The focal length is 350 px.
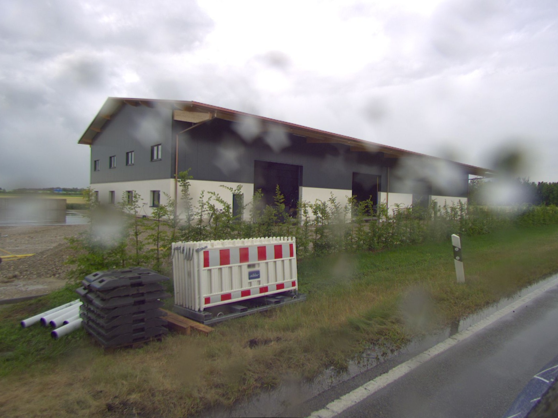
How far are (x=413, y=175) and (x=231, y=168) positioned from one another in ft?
98.3

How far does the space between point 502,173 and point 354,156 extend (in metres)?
34.6

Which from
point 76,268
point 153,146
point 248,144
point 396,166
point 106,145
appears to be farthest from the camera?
point 396,166

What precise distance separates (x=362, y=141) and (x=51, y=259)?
1052 inches

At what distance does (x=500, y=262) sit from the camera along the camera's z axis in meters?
9.15

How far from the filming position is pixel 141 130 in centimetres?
2813

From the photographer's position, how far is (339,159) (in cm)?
3687

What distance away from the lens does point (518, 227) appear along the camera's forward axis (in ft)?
75.8

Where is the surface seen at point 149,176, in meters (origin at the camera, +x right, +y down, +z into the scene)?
(-10.30, -2.47, 27.03)

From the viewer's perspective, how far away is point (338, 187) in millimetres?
36983

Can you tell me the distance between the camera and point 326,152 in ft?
116

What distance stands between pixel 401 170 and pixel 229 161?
27028 mm

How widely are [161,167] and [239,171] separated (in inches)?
243

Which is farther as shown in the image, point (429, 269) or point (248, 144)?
point (248, 144)

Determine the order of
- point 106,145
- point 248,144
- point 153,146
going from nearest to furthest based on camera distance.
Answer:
point 153,146
point 248,144
point 106,145

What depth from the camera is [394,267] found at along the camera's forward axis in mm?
10012

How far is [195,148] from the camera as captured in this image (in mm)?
25382

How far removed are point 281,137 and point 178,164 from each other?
1041 cm

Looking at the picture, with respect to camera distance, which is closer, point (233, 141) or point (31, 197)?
point (233, 141)

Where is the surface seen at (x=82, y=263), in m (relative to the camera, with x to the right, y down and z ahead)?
(-3.50, 0.94, 6.06)

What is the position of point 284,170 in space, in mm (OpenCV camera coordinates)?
(1012, -6548, 61693)

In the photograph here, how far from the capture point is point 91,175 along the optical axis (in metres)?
39.6

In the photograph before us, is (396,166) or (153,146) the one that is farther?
(396,166)
